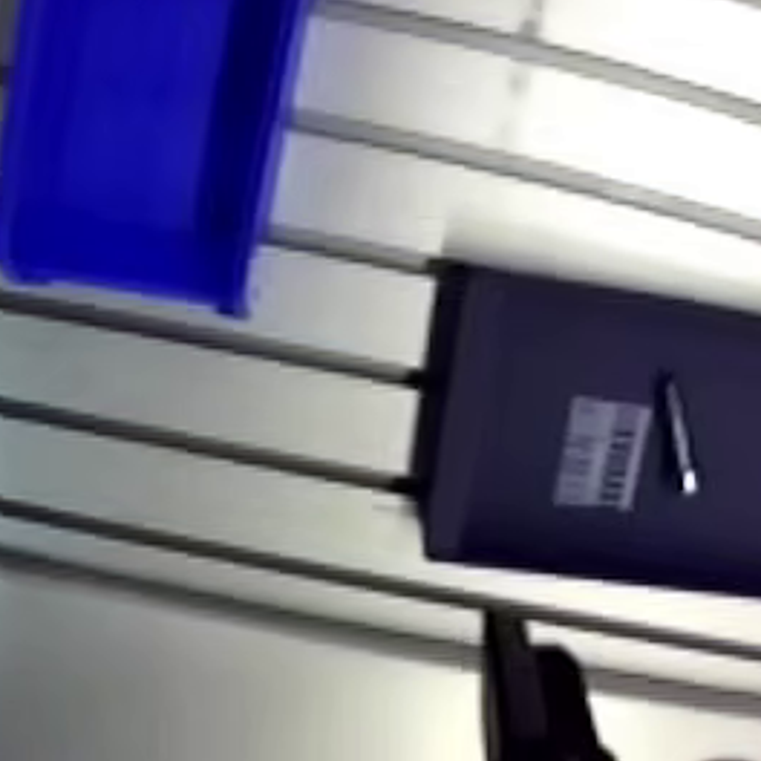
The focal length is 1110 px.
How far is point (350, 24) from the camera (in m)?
0.42
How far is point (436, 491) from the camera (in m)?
0.47
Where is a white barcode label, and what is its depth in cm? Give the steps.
Position in the image: (609, 425)
Edges: (593, 505), (612, 401)
Size in the image = √((612 − 593)² + (505 − 401)²) = 106 px
Actual size ≈ 4.9 cm
Depth = focal length × actual size / size in the image = 1110 × 4.9 / 106 = 51.3 cm
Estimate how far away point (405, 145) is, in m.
0.45
